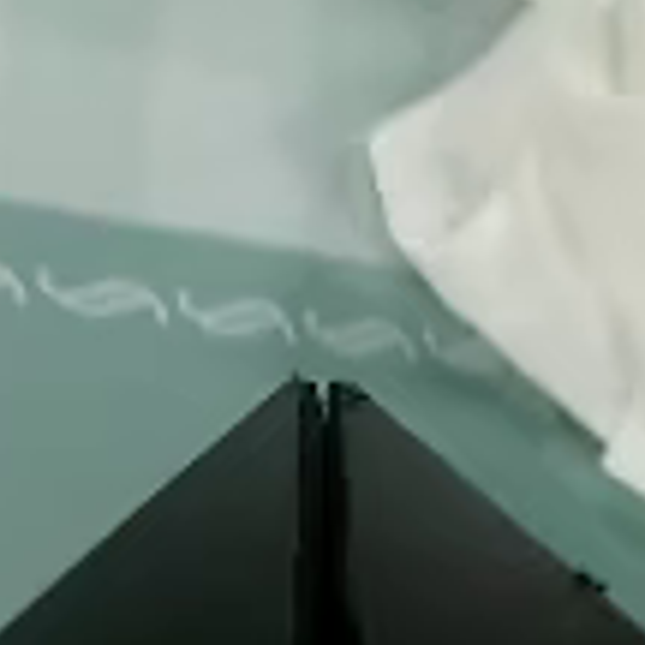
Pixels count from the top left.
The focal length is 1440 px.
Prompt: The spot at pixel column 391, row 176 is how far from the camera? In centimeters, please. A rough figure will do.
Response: 38cm

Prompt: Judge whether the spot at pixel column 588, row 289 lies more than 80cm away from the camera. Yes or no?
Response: no

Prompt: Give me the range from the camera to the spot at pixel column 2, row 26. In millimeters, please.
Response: 339mm

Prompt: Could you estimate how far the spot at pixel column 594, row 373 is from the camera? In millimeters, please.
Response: 405mm

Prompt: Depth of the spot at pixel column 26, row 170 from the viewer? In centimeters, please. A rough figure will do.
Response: 34cm

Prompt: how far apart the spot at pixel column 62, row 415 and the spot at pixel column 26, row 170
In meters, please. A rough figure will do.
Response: 0.06m

